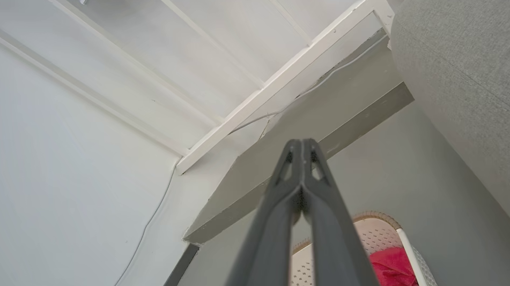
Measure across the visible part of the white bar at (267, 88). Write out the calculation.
True span ≈ 80.7 cm
Edges: (176, 167), (368, 3)
Span in pixels = √((368 - 176)² + (167 - 3)²) = 253 px
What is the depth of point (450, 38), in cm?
27.2
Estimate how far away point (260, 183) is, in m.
0.830
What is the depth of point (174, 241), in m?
0.949
